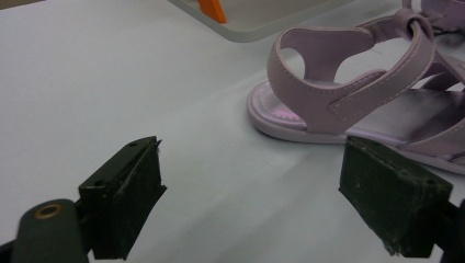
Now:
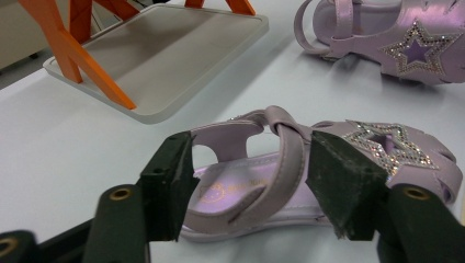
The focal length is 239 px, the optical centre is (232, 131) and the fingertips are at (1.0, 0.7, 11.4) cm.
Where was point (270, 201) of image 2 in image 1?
[372, 94]
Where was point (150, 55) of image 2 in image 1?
out of view
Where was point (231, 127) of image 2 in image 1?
[342, 36]
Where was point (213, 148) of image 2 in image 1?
[305, 60]
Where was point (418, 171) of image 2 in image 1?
out of view
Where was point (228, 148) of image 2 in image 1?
[319, 67]
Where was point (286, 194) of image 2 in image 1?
[387, 96]
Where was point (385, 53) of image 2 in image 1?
out of view
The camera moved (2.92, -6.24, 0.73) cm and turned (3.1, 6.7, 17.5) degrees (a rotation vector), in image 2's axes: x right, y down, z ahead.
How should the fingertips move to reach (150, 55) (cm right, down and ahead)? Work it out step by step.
In image 1: out of view, so can't triangulate
Estimated depth ≈ 32.3 cm
Right of the camera = (x - centre x) × depth / focal length = (150 - 232) × 32.3 / 239 = -11.1 cm
Down from the camera = (y - centre y) × depth / focal length = (55 - 131) × 32.3 / 239 = -10.3 cm
From the fingertips = (right, down, depth) - fingertips = (-11.1, -10.3, 32.3) - (1.0, 0.7, 11.4) = (-12.1, -11.0, 20.9) cm
Between the fingers? no
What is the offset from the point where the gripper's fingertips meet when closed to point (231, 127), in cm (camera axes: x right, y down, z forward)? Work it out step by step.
In image 1: (342, 36)
Lens distortion: small
Without the rotation = (342, 36) rotated by (-3.1, -6.7, -17.5) degrees = (279, 31)
Shift in y = 31 - 127 = -96 px
Pixels from centre = 31 - 131 = -100 px
Depth = (focal length × move down - pixels from centre × move ahead) / shift = (239 × (-6.24) - (-100) × 0.73) / (-96) = (-1491.36 - (-73)) / (-96) = -1418.36 / (-96) = 14.8 cm
Right of the camera = (x - centre x) × depth / focal length = (231 - 232) × 14.8 / 239 = -0.1 cm
Down from the camera = (y - centre y) × depth / focal length = (127 - 131) × 14.8 / 239 = -0.2 cm
From the fingertips = (right, down, depth) - fingertips = (-0.1, -0.2, 14.8) - (1.0, 0.7, 11.4) = (-1.1, -0.9, 3.4) cm
Between the fingers? no
